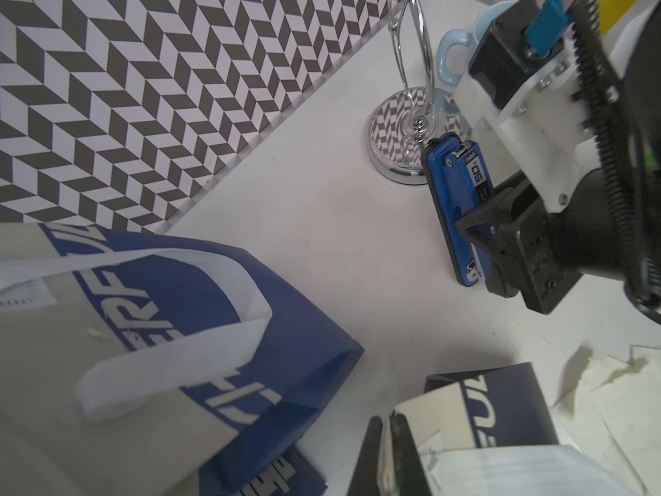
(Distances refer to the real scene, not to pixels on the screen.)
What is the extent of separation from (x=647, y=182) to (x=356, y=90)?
0.44 metres

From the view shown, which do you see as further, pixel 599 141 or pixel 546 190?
pixel 546 190

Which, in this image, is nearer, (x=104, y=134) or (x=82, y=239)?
(x=82, y=239)

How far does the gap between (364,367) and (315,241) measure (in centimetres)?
16.9

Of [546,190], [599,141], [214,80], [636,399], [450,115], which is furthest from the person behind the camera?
[214,80]

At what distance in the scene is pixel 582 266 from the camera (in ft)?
0.47

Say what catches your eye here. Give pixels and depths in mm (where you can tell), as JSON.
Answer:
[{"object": "blue stapler", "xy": [460, 201], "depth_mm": 230}, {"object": "receipt", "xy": [524, 471]}]

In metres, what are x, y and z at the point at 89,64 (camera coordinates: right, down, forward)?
(-0.244, -0.175, 0.346)

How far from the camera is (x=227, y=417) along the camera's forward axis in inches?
5.78

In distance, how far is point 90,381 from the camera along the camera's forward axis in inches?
5.42

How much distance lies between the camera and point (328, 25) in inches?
18.36

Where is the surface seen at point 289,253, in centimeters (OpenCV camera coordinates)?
(-5.2, 0.9, 39.5)

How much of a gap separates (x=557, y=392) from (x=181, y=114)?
550 mm

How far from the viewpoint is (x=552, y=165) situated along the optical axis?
14.0cm

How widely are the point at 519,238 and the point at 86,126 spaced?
456 mm

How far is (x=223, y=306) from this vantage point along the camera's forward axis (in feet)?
0.76

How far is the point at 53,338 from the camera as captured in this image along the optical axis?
16.2 centimetres

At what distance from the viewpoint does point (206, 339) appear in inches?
6.90
